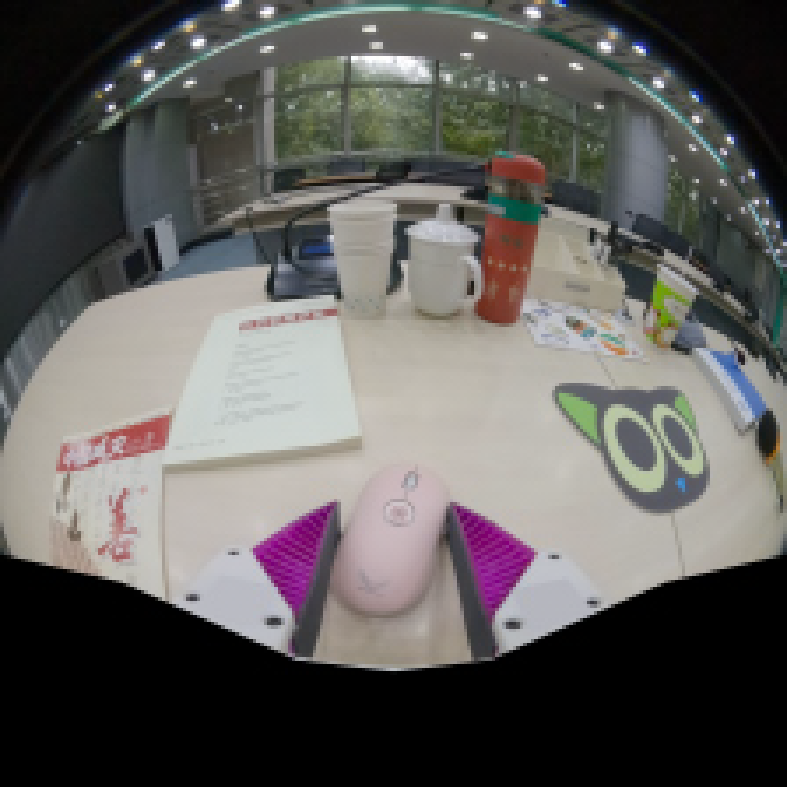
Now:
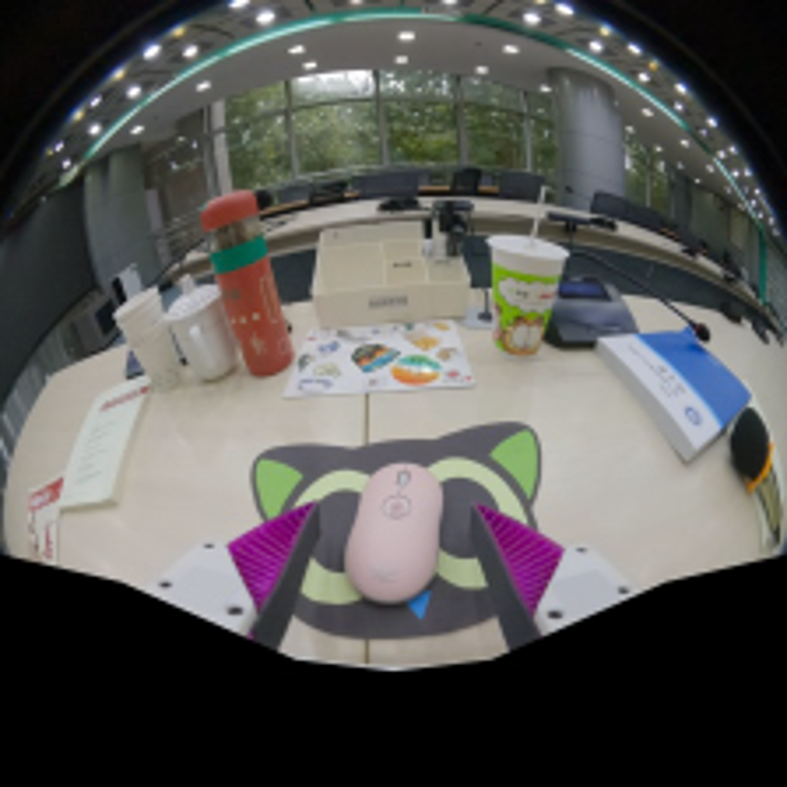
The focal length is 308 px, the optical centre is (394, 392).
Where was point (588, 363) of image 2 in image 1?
[688, 362]
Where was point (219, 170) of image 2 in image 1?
[265, 135]
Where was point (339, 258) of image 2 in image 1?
hidden
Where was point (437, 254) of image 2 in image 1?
[601, 259]
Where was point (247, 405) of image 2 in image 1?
[504, 346]
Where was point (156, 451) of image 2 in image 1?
[407, 379]
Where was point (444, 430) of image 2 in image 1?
[649, 387]
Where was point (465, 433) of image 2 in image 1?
[660, 391]
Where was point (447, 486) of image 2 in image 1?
[666, 421]
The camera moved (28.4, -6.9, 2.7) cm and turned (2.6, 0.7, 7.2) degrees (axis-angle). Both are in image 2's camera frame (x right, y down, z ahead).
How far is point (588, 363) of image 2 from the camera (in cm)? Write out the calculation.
Same point in image 1: (688, 362)
Lens distortion: too large to triangulate
Estimated depth ~ 33.5 cm
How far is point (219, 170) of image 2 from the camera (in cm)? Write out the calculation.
Same point in image 1: (265, 135)
Lens distortion: too large to triangulate
Estimated depth ~ 318.2 cm
